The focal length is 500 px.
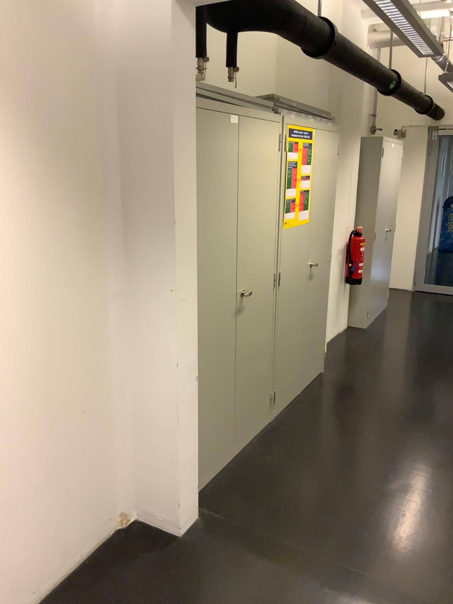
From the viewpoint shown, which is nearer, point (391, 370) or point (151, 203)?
point (151, 203)

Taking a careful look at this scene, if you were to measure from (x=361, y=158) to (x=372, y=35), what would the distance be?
3.44 ft

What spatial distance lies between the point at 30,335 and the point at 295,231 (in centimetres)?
194

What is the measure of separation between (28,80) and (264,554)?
2032 millimetres

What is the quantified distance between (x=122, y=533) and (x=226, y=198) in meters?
1.64

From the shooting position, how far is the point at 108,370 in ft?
7.09

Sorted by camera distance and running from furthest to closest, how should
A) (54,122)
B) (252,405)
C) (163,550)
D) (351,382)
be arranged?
1. (351,382)
2. (252,405)
3. (163,550)
4. (54,122)

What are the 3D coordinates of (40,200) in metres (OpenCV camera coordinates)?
(-0.63, -0.32, 1.69)

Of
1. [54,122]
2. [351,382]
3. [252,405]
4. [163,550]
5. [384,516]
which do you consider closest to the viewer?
[54,122]

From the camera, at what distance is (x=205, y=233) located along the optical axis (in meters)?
2.38

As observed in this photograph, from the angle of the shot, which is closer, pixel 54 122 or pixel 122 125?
pixel 54 122

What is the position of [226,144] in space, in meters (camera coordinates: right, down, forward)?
(0.00, -0.73, 2.40)

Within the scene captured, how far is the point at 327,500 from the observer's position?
8.20ft

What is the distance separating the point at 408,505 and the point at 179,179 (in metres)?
1.91

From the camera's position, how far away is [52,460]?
1.91m

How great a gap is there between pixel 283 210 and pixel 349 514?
1.70 meters

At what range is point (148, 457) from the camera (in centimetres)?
223

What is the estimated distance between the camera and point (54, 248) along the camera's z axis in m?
1.78

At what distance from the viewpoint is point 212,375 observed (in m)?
2.58

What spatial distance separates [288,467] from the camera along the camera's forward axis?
2777 mm

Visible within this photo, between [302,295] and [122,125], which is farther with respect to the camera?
[302,295]

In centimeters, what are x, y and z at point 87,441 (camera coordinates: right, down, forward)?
(-58, 61, 209)

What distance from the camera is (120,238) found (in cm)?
207
